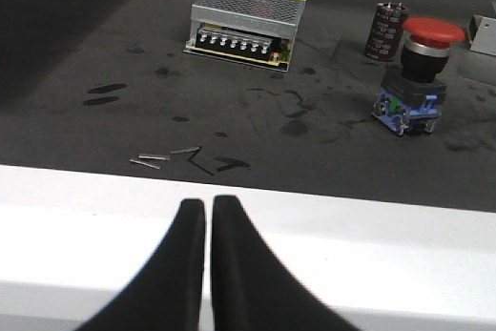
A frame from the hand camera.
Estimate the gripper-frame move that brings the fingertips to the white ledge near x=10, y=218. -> 8.1 centimeters left, 4.2 centimeters down, 6.8 centimeters forward.
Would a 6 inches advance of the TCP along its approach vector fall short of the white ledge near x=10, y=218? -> No.
